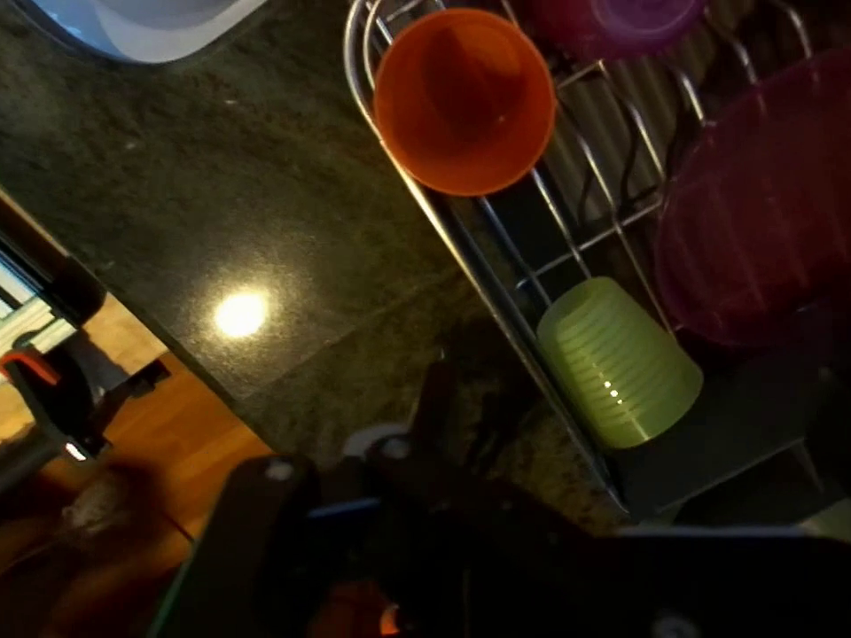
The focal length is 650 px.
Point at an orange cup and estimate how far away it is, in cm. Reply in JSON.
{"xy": [464, 103], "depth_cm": 34.2}
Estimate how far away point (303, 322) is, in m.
0.461
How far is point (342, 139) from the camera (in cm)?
40.7
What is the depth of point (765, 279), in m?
0.423
